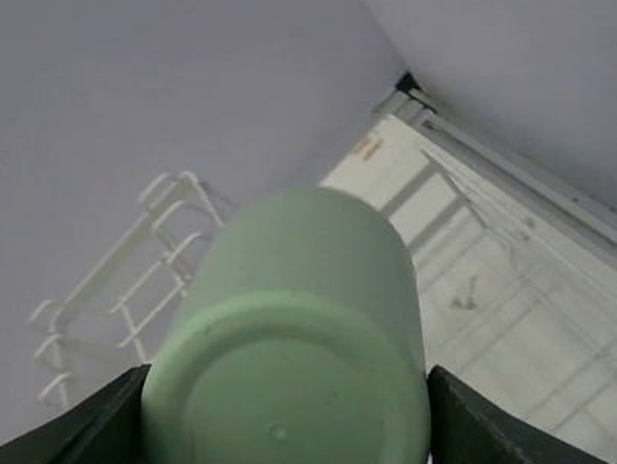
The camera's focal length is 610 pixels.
Between the pale green cylindrical tumbler at x=306, y=292 and pixel x=20, y=196, the greater distance from the camera belongs to pixel x=20, y=196.
Along the camera's viewing axis, pixel x=326, y=418 is 10.8cm out.
The camera is separated from pixel x=592, y=373 by 43.6cm.
From where the picture was taken, pixel x=515, y=11 is about 41.4cm away.
The depth of pixel x=217, y=391 is 10.9cm.
Looking through the camera, pixel x=611, y=162 is about 46.6cm away.
Pixel x=506, y=249 is at a depth of 53.2cm.
